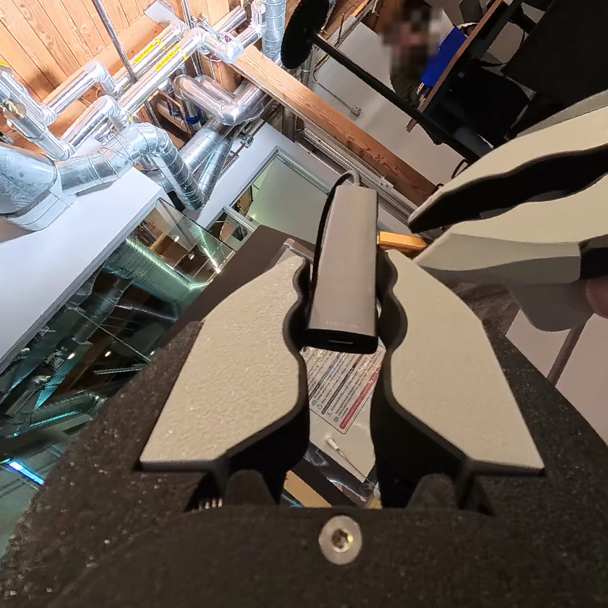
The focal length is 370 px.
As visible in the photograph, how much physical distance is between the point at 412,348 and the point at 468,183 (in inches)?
3.43

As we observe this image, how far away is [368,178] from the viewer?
4696mm

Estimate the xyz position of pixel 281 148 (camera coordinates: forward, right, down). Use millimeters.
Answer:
(4316, -224, -1876)

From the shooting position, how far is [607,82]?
40.95 inches

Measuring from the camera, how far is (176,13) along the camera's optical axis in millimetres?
2976

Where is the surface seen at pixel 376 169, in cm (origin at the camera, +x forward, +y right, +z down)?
(307.0, 65.1, -118.4)

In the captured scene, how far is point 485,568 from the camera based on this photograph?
0.152 feet

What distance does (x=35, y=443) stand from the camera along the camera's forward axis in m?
5.437

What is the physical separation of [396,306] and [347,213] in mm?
69

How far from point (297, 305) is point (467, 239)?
0.064m

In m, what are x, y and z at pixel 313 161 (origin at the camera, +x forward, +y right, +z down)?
(4.389, 0.157, -1.768)

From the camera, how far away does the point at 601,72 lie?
104.9cm

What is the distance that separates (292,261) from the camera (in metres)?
0.122

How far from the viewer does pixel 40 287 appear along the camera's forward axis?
8.821 feet

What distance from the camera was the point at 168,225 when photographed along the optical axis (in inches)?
143.72

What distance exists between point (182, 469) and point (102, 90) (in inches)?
131.14
